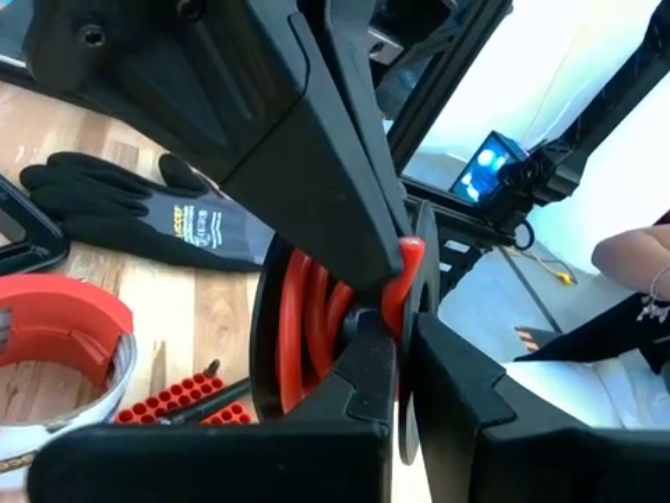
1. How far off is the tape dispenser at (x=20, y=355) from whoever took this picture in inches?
9.8 inches
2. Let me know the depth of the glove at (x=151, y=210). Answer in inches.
14.5 inches
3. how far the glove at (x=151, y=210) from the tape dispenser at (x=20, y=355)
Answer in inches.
5.9 inches
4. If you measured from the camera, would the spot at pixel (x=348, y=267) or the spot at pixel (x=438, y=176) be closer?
the spot at pixel (x=348, y=267)
